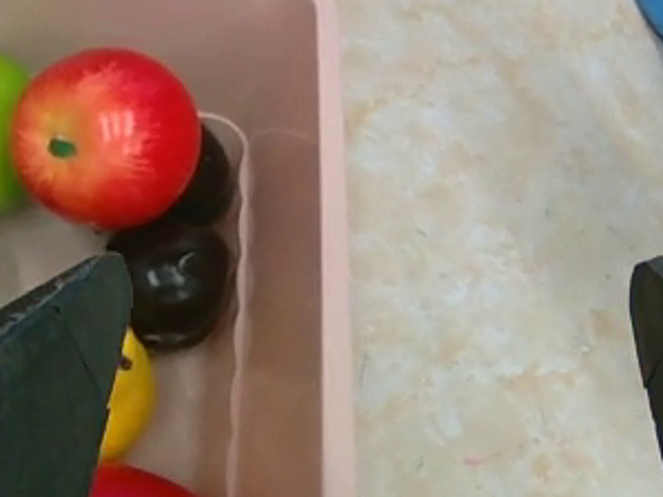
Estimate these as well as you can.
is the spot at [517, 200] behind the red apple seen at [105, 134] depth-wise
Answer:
yes
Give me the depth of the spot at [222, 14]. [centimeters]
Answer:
41.1 cm
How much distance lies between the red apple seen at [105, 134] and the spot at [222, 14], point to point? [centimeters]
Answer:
9.7 cm
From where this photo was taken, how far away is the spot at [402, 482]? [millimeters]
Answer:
442 mm
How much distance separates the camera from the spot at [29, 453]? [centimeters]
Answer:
11.5 cm
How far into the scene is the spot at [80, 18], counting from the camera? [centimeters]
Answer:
41.1 cm
